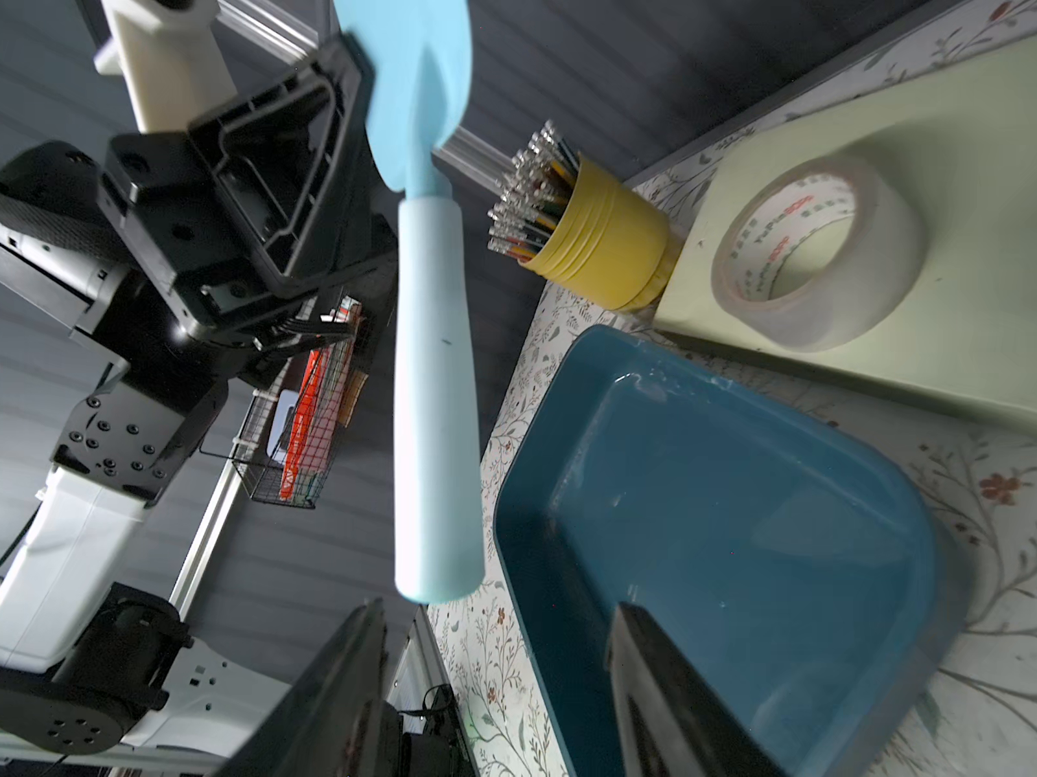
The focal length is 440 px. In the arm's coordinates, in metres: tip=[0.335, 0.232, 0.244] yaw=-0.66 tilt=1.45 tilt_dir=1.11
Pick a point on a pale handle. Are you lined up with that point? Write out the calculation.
Pale handle: pixel (433, 408)
Going straight down, the gripper lands at: (994, 772)
Error right in the image ≈ 0.012 m, ignoring height (the point only appears left of the landing spot because of the viewpoint)
Error up in the image ≈ 0.038 m
Image right, in the arm's axes = (cos(yaw), sin(yaw)) = (cos(-0.66), sin(-0.66)) = (0.790, -0.613)
Image up, in the arm's axes = (-sin(yaw), cos(yaw)) = (0.613, 0.790)
Move = error right * image right + error up * image up = 0.012 * (0.790, -0.613) + 0.038 * (0.613, 0.790) = (0.033, 0.023) m
New position = tip + move = (0.335, 0.232) + (0.033, 0.023) = (0.368, 0.255) m
Length of the move = sqrt(0.033^2 + 0.023^2) = 0.040 m
Lined up (within 0.02 m)? 0.040 >= 0.02, so no
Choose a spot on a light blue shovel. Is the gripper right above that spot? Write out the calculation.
Light blue shovel: pixel (411, 36)
Going straight down, the gripper lands at: (994, 772)
Error right in the image ≈ 0.065 m, ignoring height (the point only appears left of the landing spot because of the viewpoint)
Error up in the image ≈ 0.099 m
Image right, in the arm's axes = (cos(yaw), sin(yaw)) = (cos(-0.66), sin(-0.66)) = (0.790, -0.613)
Image up, in the arm's axes = (-sin(yaw), cos(yaw)) = (0.613, 0.790)
Move = error right * image right + error up * image up = 0.065 * (0.790, -0.613) + 0.099 * (0.613, 0.790) = (0.112, 0.038) m
New position = tip + move = (0.335, 0.232) + (0.112, 0.038) = (0.447, 0.270) m
Length of the move = sqrt(0.112^2 + 0.038^2) = 0.118 m
Lined up (within 0.02 m)? 0.118 >= 0.02, so no
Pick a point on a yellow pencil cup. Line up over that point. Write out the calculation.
Yellow pencil cup: pixel (610, 252)
Going straight down, the gripper lands at: (994, 772)
Error right in the image ≈ -0.014 m
Error up in the image ≈ 0.347 m
Image right, in the arm's axes = (cos(yaw), sin(yaw)) = (cos(-0.66), sin(-0.66)) = (0.790, -0.613)
Image up, in the arm's axes = (-sin(yaw), cos(yaw)) = (0.613, 0.790)
Move = error right * image right + error up * image up = -0.014 * (0.790, -0.613) + 0.347 * (0.613, 0.790) = (0.202, 0.283) m
New position = tip + move = (0.335, 0.232) + (0.202, 0.283) = (0.537, 0.515) m
Length of the move = sqrt(0.202^2 + 0.283^2) = 0.348 m
Lined up before the move (within 0.02 m)? 0.348 >= 0.02, so no
